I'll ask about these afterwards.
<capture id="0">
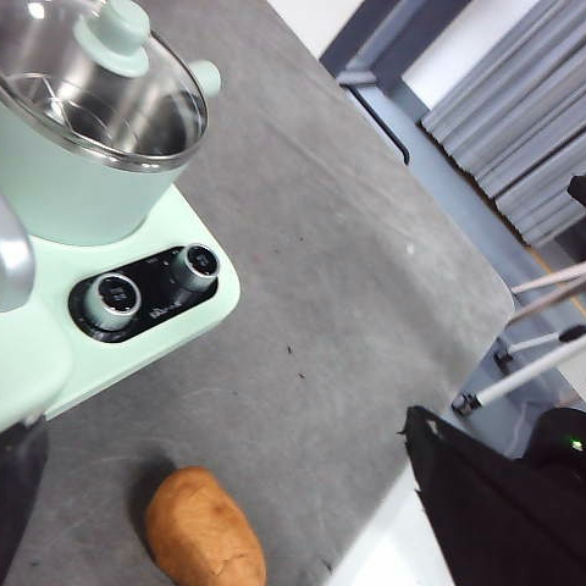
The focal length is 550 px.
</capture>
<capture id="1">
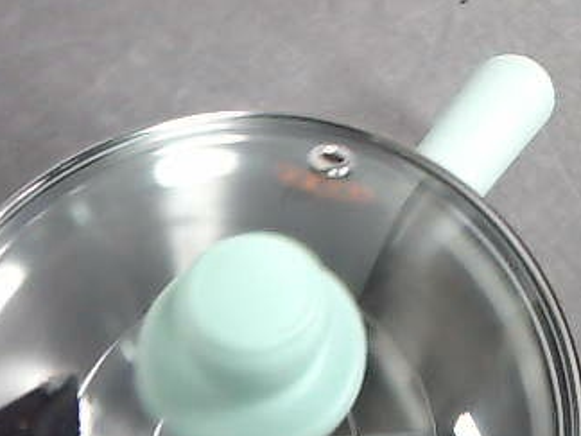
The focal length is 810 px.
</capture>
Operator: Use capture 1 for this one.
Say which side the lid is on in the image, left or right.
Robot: right
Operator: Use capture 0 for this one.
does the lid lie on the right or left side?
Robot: left
